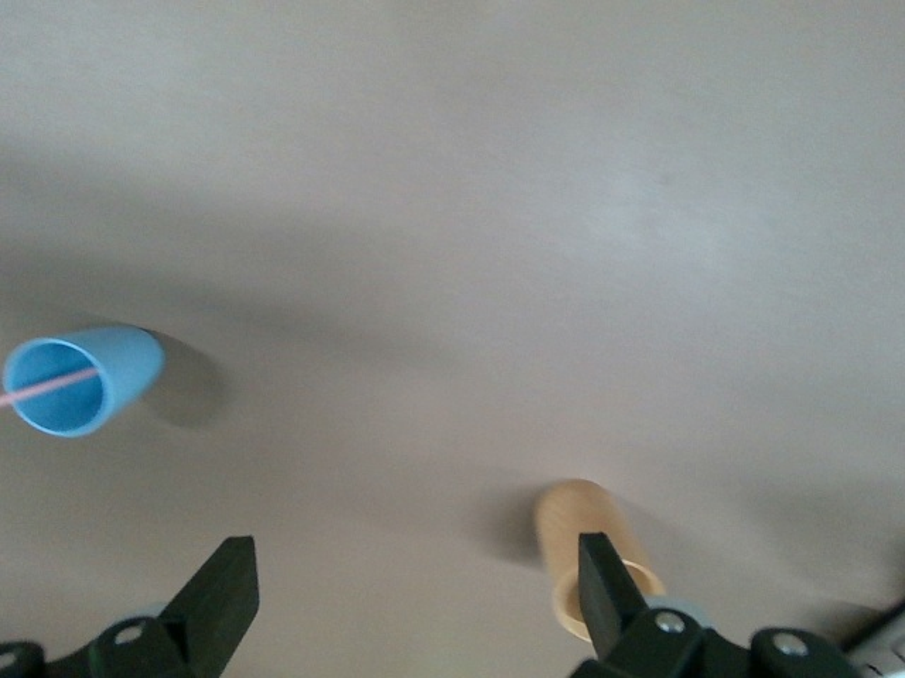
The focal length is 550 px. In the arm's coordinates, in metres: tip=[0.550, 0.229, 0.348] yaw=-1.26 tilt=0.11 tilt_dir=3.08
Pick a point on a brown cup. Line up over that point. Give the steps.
Brown cup: pixel (563, 524)
Where the gripper would land: (454, 324)
Gap right in the picture: about 0.094 m
Gap up in the picture: about -0.166 m
Picture right, in the arm's axes = (cos(yaw), sin(yaw)) = (cos(-1.26), sin(-1.26)) = (0.306, -0.952)
Picture up, in the arm's axes = (-sin(yaw), cos(yaw)) = (0.952, 0.306)
Move = gap right * picture right + gap up * picture up = 0.094 * (0.306, -0.952) + (-0.166) * (0.952, 0.306) = (-0.129, -0.140) m
New position = tip + move = (0.550, 0.229) + (-0.129, -0.140) = (0.421, 0.089) m
Distance to move = sqrt((-0.129)^2 + (-0.140)^2) = 0.190 m
Lined up to begin with (within 0.02 m)? 0.190 >= 0.02, so no
